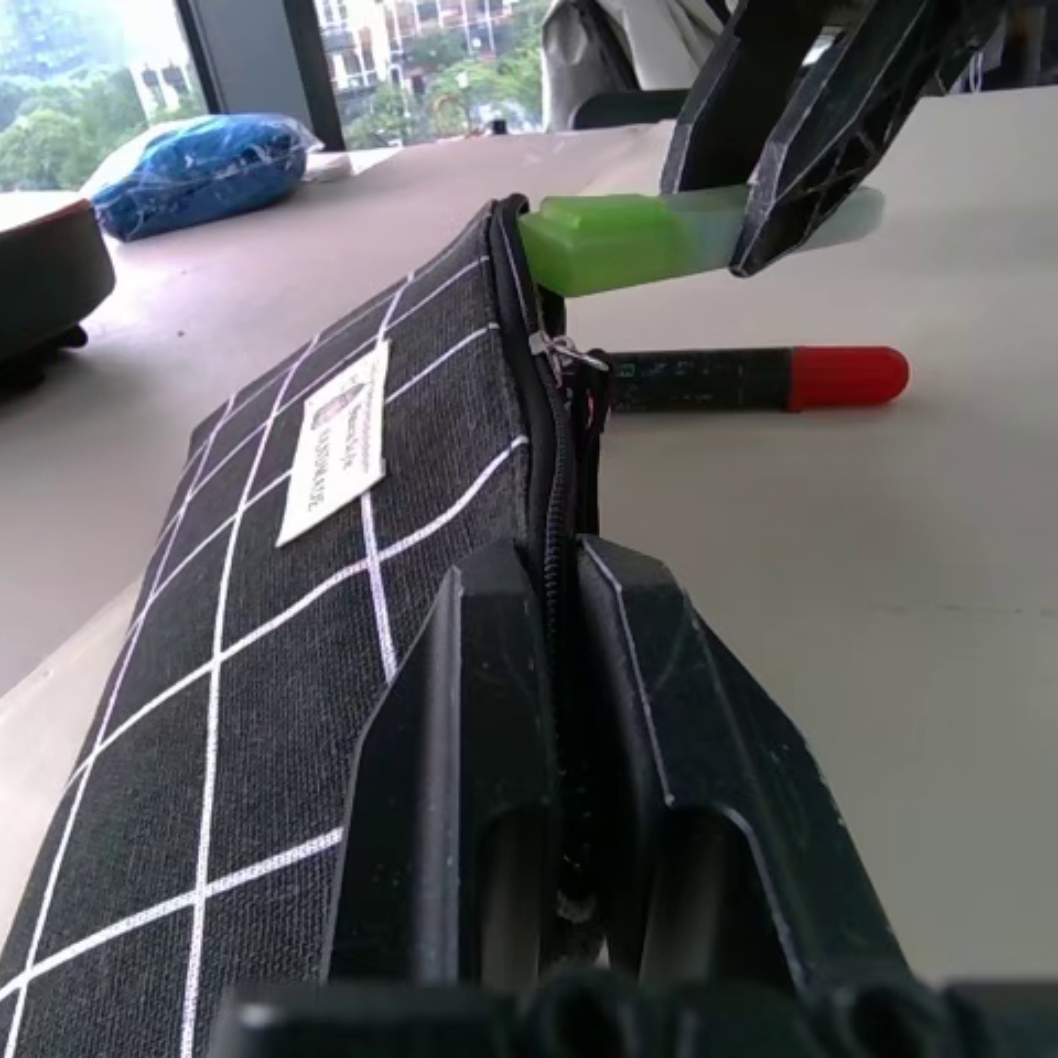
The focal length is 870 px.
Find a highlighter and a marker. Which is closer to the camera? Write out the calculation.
Highlighter: at (642, 234), depth ≈ 19.0 cm
Marker: at (750, 382), depth ≈ 25.7 cm
Comparison: 19.0 < 25.7
Closer to the camera: highlighter
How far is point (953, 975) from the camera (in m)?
0.12
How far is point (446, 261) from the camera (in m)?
0.20
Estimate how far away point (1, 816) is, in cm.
18.3
